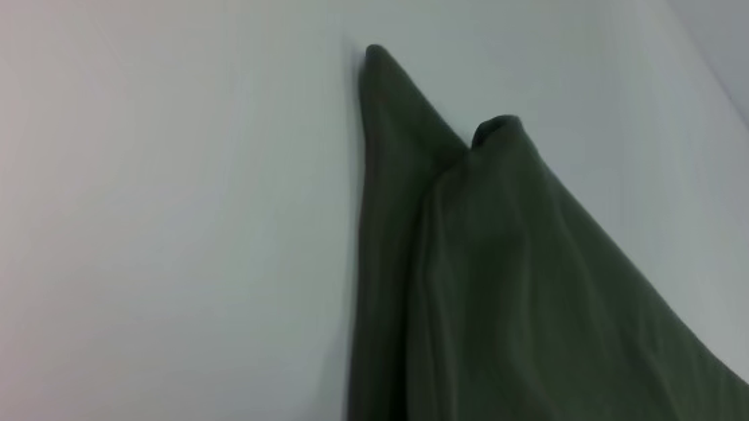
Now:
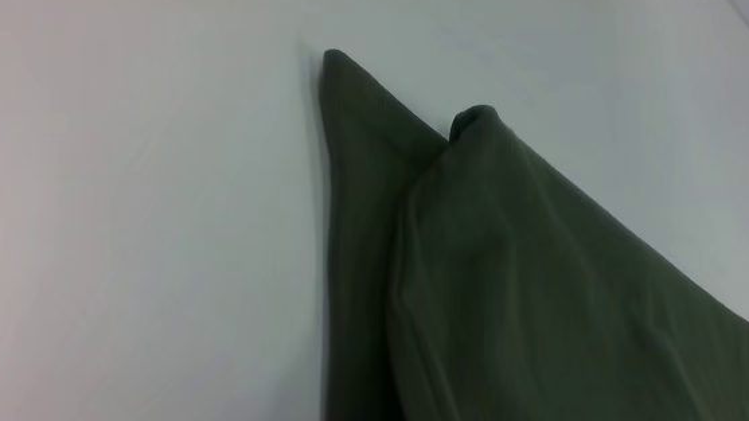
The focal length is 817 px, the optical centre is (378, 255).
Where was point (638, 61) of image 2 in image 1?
[635, 117]
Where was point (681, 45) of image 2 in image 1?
[673, 110]
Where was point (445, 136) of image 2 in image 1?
[467, 143]
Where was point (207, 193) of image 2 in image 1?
[258, 155]
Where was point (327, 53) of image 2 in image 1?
[369, 47]
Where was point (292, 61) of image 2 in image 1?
[337, 53]
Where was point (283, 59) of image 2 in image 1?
[329, 51]
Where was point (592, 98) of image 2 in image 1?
[594, 142]
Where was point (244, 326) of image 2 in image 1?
[283, 281]
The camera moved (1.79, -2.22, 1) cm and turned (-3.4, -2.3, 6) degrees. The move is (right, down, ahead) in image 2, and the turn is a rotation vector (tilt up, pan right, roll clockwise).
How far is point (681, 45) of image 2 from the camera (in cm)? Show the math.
In image 1: (673, 110)
Lens distortion: small
Without the rotation = (673, 110) rotated by (3.4, 2.3, -6) degrees = (695, 24)
Disparity in y = 24 - 45 = -21 px
Pixels from centre = 24 - 255 = -231 px
Depth = (focal length * move down - pixels from centre * move ahead) / disparity = (817 * (-2.22) - (-231) * 1) / (-21) = (-1813.74 - (-231)) / (-21) = -1582.74 / (-21) = 75.4 cm
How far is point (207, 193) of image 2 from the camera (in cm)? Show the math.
In image 1: (258, 155)
Lens distortion: small
Without the rotation = (258, 155) rotated by (3.4, 2.3, -6) degrees = (278, 118)
Disparity in y = 118 - 193 = -75 px
Pixels from centre = 118 - 255 = -137 px
Depth = (focal length * move down - pixels from centre * move ahead) / disparity = (817 * (-2.22) - (-137) * 1) / (-75) = (-1813.74 - (-137)) / (-75) = -1676.74 / (-75) = 22.4 cm
